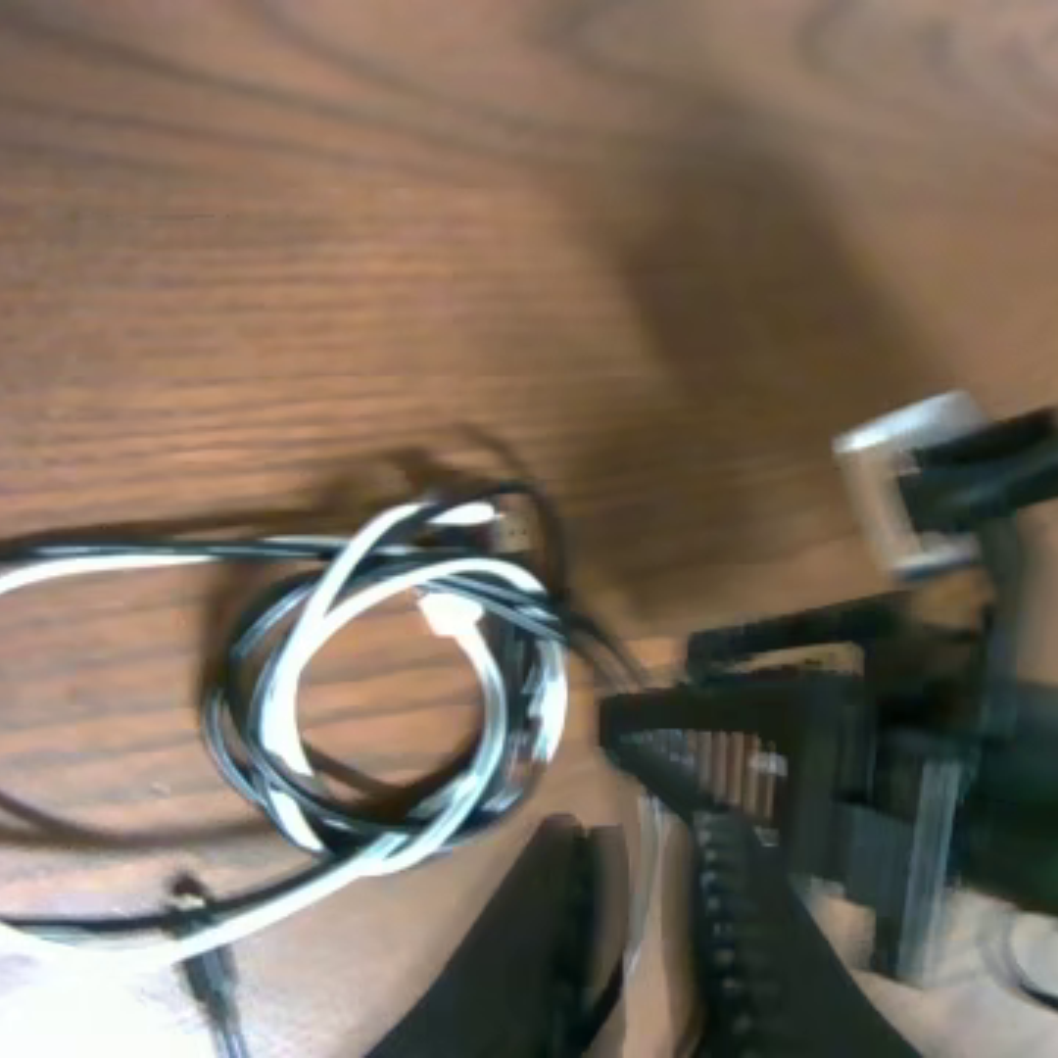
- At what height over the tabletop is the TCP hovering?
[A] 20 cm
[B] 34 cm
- A
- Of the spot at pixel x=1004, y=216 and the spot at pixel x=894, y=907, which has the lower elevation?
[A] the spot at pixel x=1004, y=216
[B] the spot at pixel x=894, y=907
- A
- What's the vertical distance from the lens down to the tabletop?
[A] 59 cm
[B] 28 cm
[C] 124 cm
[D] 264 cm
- B
